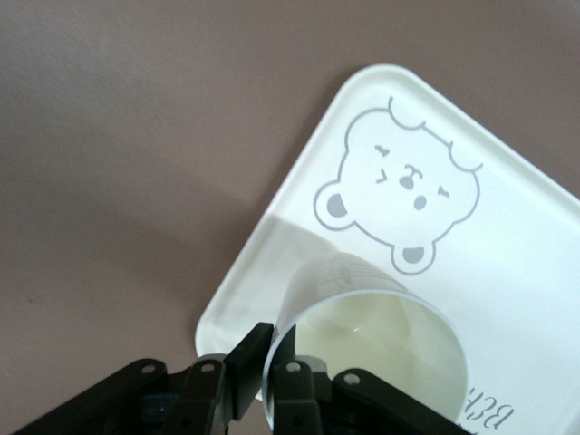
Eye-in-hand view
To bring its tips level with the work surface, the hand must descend 0.063 meters.
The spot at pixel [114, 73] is 0.000 meters above the work surface.
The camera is 0.216 meters above the work surface.
